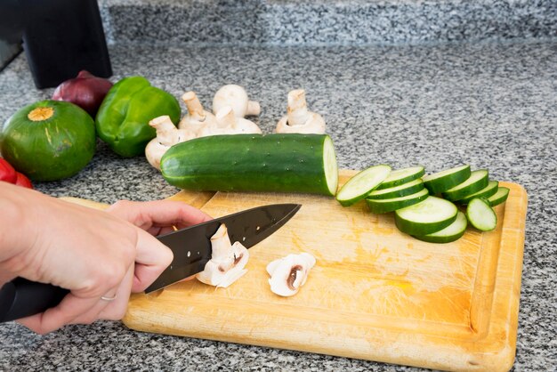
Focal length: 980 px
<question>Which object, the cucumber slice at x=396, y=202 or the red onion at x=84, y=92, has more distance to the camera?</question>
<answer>red onion</answer>
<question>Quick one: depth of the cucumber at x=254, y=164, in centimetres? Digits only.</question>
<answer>94.9</answer>
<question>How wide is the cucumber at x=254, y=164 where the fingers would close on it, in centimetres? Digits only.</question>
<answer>5.4</answer>
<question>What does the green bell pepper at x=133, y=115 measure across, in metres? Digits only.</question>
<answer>0.082</answer>
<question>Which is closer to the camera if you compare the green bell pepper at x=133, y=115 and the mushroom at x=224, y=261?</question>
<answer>mushroom</answer>
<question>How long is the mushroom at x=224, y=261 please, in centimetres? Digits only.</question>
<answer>5.4</answer>
